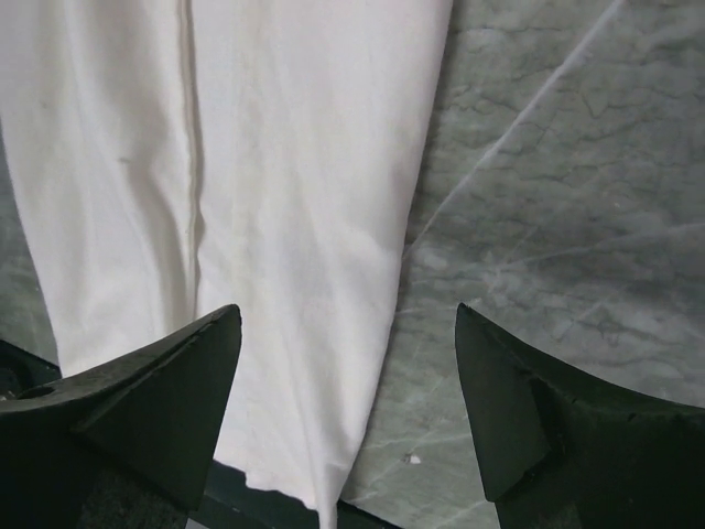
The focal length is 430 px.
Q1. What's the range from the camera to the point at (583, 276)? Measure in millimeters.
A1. about 173 mm

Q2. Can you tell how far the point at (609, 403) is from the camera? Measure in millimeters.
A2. about 67 mm

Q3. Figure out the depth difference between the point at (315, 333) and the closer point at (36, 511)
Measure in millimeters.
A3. about 171 mm

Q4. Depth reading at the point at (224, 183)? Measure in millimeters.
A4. about 213 mm

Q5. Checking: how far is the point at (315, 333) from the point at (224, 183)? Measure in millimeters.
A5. about 90 mm

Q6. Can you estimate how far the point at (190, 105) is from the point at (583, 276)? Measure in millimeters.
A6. about 188 mm

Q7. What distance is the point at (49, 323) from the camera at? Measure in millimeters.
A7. about 338 mm

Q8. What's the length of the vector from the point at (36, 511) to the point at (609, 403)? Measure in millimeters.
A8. about 87 mm

